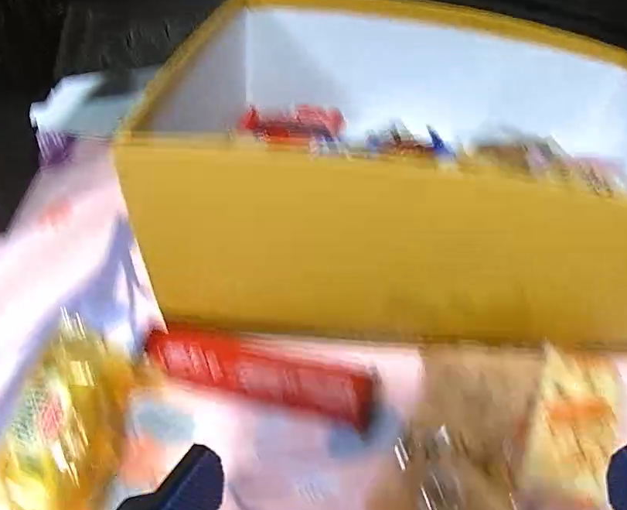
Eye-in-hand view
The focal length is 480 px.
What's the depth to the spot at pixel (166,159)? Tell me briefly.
It's about 16.5 centimetres away.

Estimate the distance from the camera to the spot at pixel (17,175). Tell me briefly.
Roughly 31.7 centimetres.

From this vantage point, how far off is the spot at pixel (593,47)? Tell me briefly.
Maybe 30.5 centimetres.

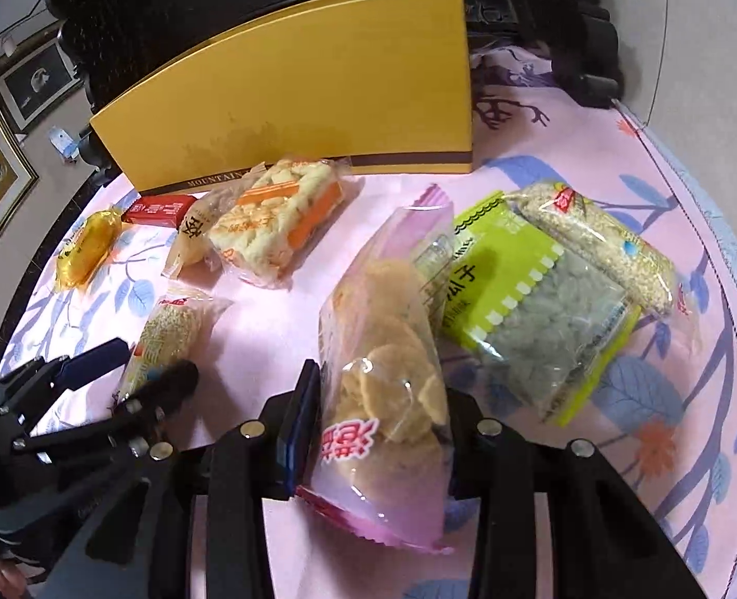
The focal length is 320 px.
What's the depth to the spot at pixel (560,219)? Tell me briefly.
It's about 12.5 centimetres away.

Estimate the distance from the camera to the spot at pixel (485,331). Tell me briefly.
Roughly 10.8 centimetres.

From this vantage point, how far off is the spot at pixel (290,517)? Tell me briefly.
Maybe 10.2 centimetres.

